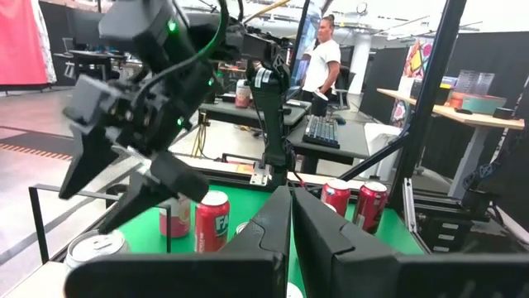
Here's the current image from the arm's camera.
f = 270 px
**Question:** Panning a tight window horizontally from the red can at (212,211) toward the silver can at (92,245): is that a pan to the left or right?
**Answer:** Left.

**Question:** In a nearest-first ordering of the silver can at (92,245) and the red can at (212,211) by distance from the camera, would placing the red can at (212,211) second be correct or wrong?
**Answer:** Correct.

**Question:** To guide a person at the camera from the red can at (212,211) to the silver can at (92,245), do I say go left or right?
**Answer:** Left.

